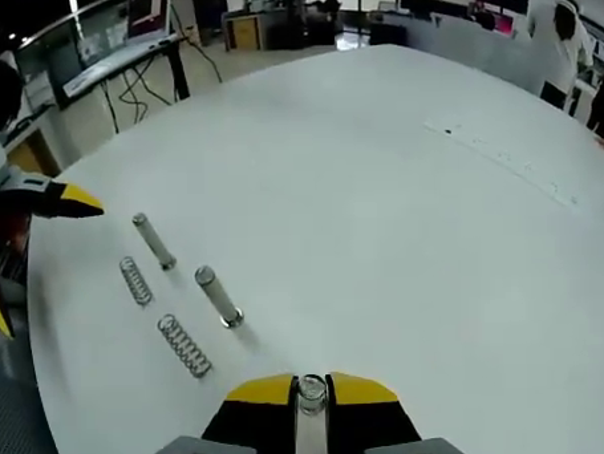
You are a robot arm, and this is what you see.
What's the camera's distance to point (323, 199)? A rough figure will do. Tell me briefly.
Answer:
11 in or so.
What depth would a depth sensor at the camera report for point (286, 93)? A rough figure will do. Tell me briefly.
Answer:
It's roughly 20 in from the lens.
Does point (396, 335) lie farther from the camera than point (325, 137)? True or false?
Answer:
false
